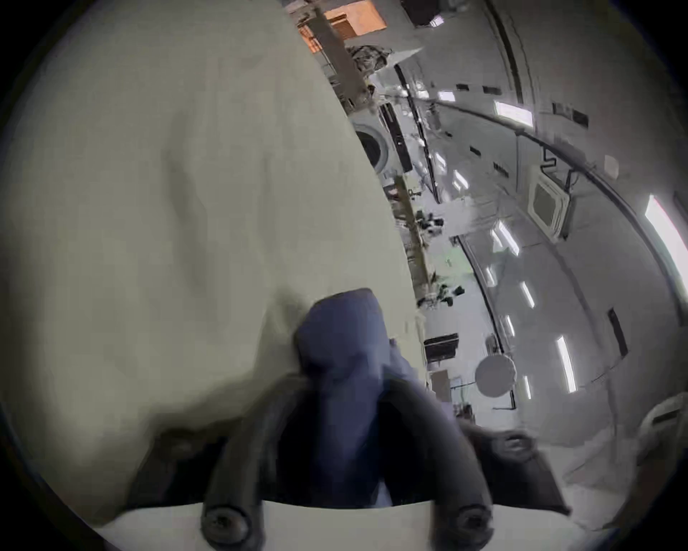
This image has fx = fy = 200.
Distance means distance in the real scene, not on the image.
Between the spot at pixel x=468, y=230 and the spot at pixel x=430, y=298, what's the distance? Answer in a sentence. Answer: The Euclidean distance from the spot at pixel x=468, y=230 to the spot at pixel x=430, y=298 measures 420 centimetres.
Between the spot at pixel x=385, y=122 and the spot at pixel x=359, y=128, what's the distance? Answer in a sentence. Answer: The Euclidean distance from the spot at pixel x=385, y=122 to the spot at pixel x=359, y=128 measures 19 centimetres.
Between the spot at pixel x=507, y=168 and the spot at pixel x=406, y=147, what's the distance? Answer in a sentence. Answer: The Euclidean distance from the spot at pixel x=507, y=168 to the spot at pixel x=406, y=147 measures 742 centimetres.
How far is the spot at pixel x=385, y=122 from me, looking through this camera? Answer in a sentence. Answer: From the lens, the spot at pixel x=385, y=122 is about 115 centimetres away.
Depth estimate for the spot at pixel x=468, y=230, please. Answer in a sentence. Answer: The camera is separated from the spot at pixel x=468, y=230 by 650 centimetres.
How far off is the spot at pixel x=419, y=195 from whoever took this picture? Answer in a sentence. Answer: Looking through the camera, the spot at pixel x=419, y=195 is about 634 centimetres away.
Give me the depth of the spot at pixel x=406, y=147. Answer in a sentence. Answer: The spot at pixel x=406, y=147 is at a depth of 130 centimetres.
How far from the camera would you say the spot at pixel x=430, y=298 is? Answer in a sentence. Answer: Seen from the camera, the spot at pixel x=430, y=298 lies at a depth of 413 centimetres.
